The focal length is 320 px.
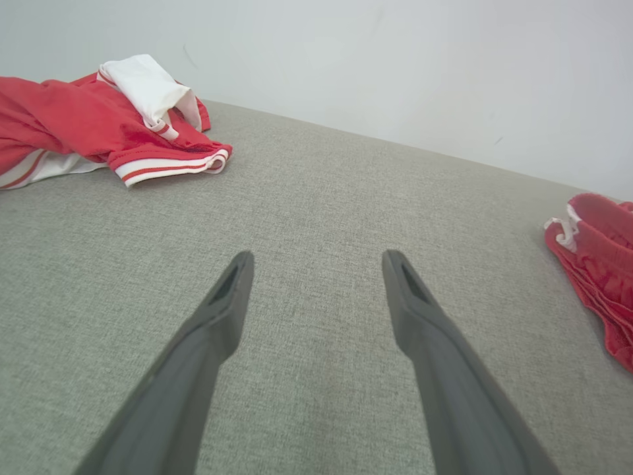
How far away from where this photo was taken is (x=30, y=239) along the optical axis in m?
0.202

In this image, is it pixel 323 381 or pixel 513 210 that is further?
pixel 513 210

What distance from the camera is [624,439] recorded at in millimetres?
164

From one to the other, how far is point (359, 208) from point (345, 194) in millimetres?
22

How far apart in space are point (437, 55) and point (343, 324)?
0.536 meters

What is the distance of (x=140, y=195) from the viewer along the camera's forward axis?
249mm

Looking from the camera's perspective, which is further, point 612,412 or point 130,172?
point 130,172

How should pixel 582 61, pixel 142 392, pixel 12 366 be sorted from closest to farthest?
pixel 142 392
pixel 12 366
pixel 582 61

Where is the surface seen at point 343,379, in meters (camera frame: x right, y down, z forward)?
(0.014, 0.075, 0.166)

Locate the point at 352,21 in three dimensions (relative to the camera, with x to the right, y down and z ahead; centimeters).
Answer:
(5.9, -35.5, 53.6)

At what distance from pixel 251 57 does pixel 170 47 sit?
15.5 cm

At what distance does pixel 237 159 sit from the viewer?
31.5cm

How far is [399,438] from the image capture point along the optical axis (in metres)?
0.151

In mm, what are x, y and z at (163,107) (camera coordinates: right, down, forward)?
(-128, -108, 270)

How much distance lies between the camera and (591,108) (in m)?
0.547

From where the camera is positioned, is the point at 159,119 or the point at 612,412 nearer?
the point at 612,412

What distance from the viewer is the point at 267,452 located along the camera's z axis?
0.457 ft

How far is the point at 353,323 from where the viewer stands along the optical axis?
0.191 m

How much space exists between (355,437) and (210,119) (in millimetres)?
378

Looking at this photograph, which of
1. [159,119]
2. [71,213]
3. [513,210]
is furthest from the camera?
[513,210]

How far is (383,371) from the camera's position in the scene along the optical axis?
0.173 metres

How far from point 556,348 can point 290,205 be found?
0.694ft

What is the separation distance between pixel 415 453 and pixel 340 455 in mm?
37
